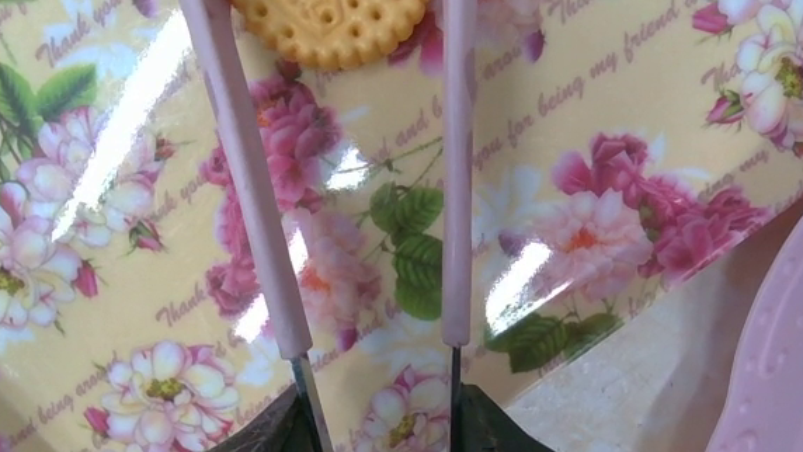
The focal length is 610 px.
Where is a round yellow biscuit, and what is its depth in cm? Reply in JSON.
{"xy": [334, 17], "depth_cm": 13.3}
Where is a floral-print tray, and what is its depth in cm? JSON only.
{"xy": [32, 284], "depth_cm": 16.2}
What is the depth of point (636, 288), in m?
0.150
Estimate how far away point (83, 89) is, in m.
0.149
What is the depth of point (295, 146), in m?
0.152
